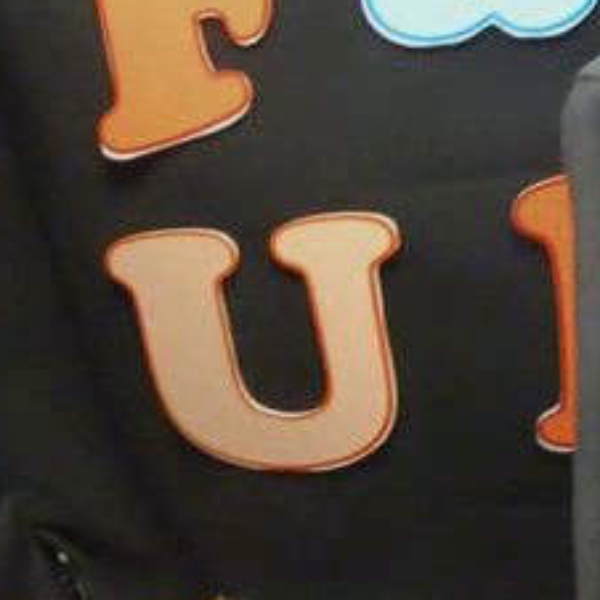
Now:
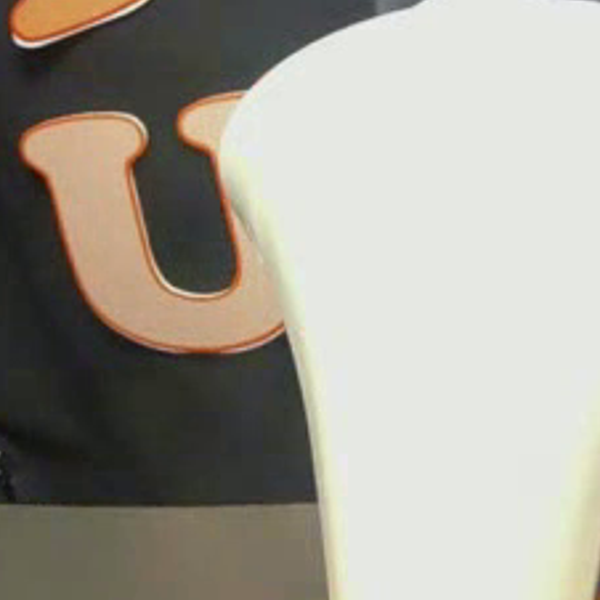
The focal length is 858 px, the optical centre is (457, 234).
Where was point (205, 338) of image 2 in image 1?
[289, 456]
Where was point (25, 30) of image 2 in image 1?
[114, 141]
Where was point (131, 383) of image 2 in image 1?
[207, 499]
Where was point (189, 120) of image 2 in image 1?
[282, 240]
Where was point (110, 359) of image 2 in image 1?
[186, 475]
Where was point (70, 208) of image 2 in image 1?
[155, 323]
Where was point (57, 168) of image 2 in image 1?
[142, 283]
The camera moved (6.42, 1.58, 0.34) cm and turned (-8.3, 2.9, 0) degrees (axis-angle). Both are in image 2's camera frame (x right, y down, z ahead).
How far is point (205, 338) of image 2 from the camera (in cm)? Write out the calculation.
In image 1: (289, 456)
Lens distortion: too large to triangulate
Depth by eye ≈ 111.5 cm
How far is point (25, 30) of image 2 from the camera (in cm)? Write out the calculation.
In image 1: (114, 141)
Lens distortion: too large to triangulate
Depth by eye ≈ 97.7 cm
